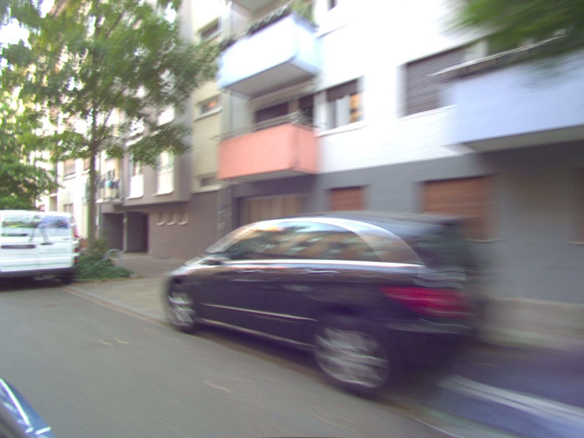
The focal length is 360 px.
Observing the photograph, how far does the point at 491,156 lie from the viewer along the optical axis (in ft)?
23.1

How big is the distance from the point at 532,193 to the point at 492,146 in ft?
3.55

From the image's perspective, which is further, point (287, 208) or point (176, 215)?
point (176, 215)

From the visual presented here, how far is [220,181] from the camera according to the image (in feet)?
41.7

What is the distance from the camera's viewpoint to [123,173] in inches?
762

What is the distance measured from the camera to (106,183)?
708 inches

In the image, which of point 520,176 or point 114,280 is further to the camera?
point 114,280

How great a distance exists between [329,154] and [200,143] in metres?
6.23

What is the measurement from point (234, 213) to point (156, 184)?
479 centimetres

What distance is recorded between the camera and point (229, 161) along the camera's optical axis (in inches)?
422

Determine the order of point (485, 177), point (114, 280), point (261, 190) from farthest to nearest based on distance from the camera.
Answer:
point (261, 190)
point (114, 280)
point (485, 177)

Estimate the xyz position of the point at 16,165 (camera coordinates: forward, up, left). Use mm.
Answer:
(20550, 2861, 15180)

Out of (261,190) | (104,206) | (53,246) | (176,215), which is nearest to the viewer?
(53,246)

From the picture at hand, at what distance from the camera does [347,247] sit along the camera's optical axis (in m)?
3.51

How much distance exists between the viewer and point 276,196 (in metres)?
11.6

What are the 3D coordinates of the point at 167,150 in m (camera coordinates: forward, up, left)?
(13.08, 2.36, 4.41)

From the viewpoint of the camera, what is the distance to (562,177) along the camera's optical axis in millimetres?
6224

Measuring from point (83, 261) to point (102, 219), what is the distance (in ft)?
33.8

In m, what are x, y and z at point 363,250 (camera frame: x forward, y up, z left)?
(3.38, -0.29, -0.67)

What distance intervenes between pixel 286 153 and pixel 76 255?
596 centimetres

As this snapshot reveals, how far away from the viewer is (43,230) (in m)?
8.99

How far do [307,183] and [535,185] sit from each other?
552 centimetres
